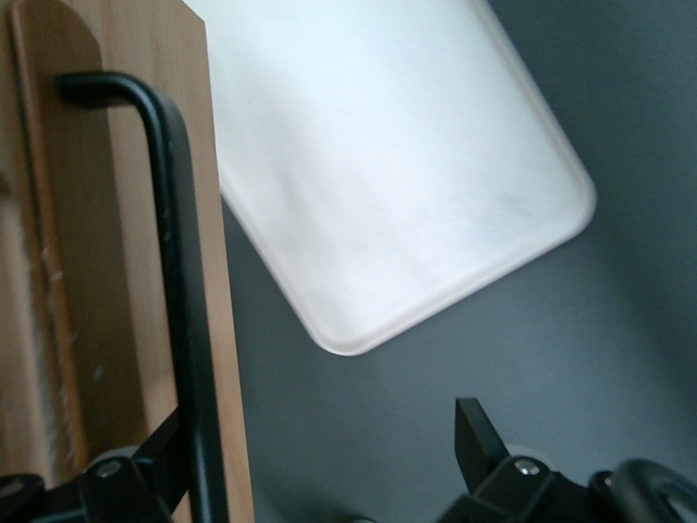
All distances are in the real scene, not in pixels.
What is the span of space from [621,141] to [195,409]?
14.64 inches

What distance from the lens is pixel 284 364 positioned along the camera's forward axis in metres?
0.40

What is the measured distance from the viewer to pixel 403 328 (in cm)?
38.2

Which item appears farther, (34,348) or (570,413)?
(570,413)

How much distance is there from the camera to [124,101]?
0.12m

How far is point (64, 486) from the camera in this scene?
0.10m

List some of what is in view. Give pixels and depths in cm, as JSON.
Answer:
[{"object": "handle", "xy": [180, 272], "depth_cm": 11.7}]

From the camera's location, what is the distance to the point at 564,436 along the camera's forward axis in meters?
0.38

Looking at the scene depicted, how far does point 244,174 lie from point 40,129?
0.28 meters

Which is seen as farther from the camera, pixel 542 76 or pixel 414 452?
pixel 414 452

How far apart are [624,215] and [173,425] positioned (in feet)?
1.21

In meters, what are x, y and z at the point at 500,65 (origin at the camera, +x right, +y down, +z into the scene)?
(0.121, -0.162, 0.344)

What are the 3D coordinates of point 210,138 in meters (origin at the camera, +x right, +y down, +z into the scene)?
(-0.068, -0.059, 0.201)

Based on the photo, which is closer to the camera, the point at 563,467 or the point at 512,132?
the point at 512,132

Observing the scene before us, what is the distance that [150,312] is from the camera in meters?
0.16

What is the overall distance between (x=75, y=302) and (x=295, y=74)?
30.3 cm

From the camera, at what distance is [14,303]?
116 mm

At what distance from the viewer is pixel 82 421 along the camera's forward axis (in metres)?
0.12
